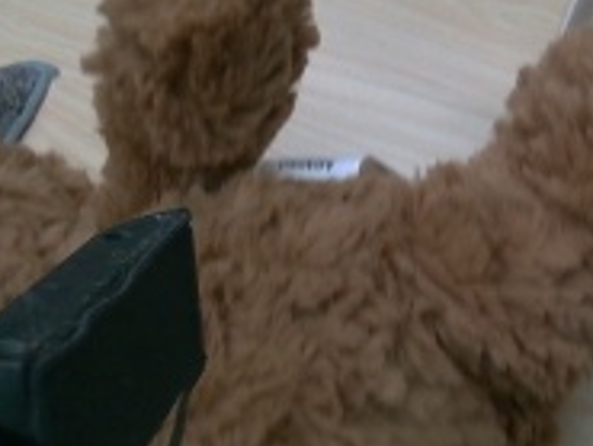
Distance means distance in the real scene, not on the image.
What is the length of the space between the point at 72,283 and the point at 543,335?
0.369 ft

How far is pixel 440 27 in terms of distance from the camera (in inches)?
13.57

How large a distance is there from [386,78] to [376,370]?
8.31 inches

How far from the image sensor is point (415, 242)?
6.53 inches

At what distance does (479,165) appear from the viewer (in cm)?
17.8

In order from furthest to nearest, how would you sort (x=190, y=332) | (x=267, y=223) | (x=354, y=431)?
(x=267, y=223), (x=354, y=431), (x=190, y=332)

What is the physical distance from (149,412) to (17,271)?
14.2cm

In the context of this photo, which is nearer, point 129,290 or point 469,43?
point 129,290

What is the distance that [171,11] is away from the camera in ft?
0.544

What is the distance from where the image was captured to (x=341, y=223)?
0.555 feet

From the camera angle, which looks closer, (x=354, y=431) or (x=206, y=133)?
(x=354, y=431)

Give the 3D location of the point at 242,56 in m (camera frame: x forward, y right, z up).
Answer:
(0.178, -0.013, 0.042)

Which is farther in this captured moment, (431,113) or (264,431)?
(431,113)

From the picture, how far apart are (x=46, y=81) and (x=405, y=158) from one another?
0.197 meters

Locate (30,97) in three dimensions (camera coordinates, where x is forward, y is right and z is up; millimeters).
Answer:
(386, -133, 65)

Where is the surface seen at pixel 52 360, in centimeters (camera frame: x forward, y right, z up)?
(6.8, -2.1, -1.2)

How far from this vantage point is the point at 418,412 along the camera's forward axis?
0.155 meters

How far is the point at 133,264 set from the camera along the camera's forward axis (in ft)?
0.272

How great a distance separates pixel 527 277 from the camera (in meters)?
0.157

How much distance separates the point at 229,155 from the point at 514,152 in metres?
0.075

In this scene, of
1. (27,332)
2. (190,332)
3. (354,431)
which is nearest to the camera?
(27,332)

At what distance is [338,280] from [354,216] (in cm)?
1.8

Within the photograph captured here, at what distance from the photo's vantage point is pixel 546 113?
169mm
